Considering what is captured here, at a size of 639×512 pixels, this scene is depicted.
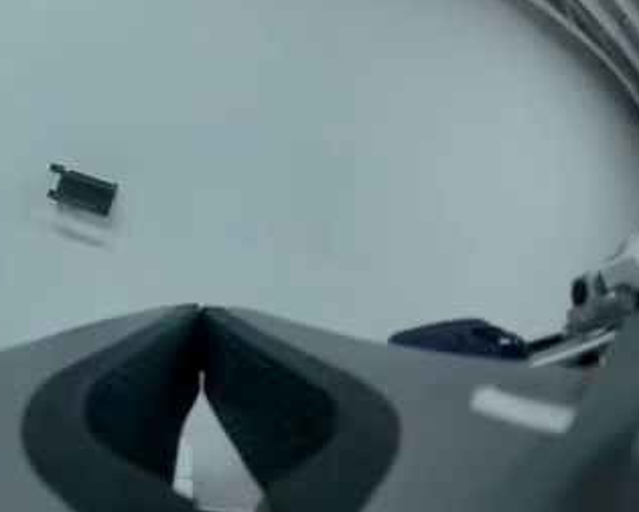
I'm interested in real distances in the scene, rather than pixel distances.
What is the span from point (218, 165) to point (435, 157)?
30.27 inches

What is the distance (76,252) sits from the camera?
68.1 cm

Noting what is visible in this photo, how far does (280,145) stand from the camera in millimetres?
866

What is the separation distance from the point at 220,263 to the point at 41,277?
529mm

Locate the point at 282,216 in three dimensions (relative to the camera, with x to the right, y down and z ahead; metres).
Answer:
(-0.102, -0.112, 0.901)

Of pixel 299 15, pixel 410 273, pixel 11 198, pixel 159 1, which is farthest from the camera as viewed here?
pixel 410 273

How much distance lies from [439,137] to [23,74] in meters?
1.45

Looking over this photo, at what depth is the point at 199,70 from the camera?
731 millimetres

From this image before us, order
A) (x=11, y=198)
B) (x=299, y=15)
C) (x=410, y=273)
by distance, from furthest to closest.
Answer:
(x=410, y=273) → (x=299, y=15) → (x=11, y=198)

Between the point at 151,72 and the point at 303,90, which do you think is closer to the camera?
the point at 151,72

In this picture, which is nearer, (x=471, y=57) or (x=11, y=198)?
(x=11, y=198)

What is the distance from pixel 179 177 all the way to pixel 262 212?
26.0 centimetres

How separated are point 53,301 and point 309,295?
75.3 centimetres

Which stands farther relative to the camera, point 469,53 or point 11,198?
point 469,53

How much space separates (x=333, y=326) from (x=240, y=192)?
19.89 inches

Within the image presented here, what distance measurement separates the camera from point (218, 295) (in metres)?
0.86

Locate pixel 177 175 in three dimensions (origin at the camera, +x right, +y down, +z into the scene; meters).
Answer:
(-0.383, -0.210, 0.760)

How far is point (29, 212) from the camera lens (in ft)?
1.97

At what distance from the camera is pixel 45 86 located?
54.2 cm

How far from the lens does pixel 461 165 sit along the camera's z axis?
45.80 inches

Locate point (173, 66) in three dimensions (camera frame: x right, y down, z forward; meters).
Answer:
(-0.399, -0.546, 0.696)

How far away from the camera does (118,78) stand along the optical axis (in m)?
0.64

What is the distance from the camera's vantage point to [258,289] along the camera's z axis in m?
0.91
